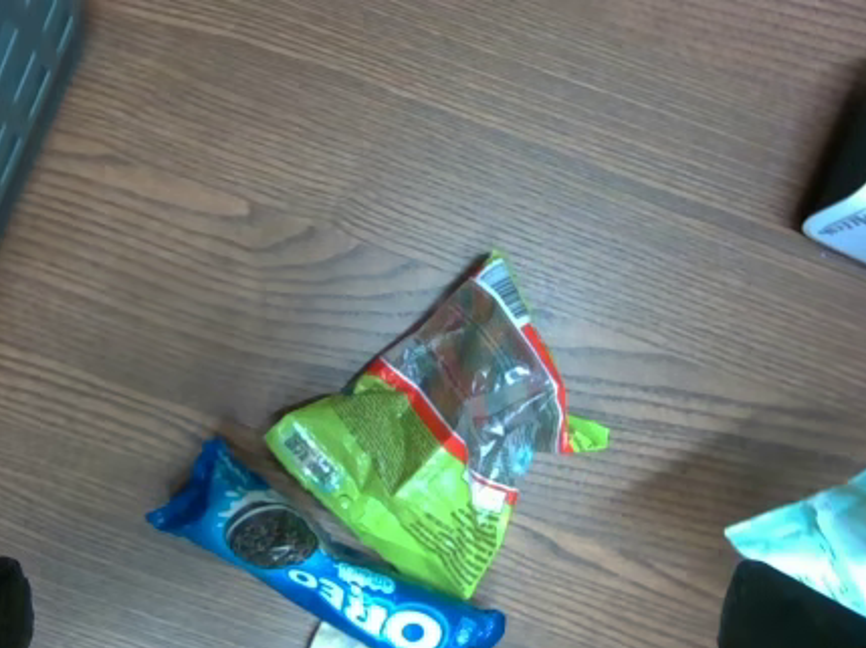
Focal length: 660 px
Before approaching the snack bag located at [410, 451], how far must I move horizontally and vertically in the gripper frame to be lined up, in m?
right: 0.024 m, down: 0.120 m

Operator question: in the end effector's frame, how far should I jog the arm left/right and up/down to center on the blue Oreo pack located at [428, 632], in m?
right: 0.033 m, down: 0.204 m

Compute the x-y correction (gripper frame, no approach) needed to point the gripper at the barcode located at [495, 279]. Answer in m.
right: 0.070 m, down: 0.043 m

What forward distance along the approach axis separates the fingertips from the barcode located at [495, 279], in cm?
about 27.1 cm

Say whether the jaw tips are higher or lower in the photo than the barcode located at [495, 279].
lower

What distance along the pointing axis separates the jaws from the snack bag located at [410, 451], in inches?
about 8.7 in

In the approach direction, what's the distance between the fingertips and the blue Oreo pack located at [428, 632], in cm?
about 17.5 cm

